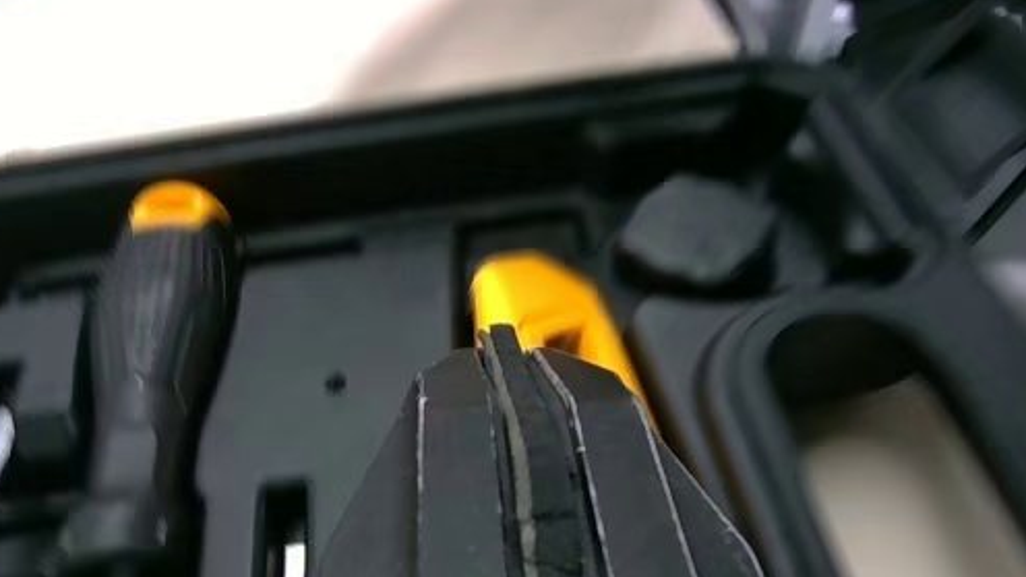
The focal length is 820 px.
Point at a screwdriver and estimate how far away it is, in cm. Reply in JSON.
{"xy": [160, 311], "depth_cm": 14.1}
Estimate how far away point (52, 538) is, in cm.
13.0
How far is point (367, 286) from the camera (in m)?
0.150
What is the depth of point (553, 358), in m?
0.094
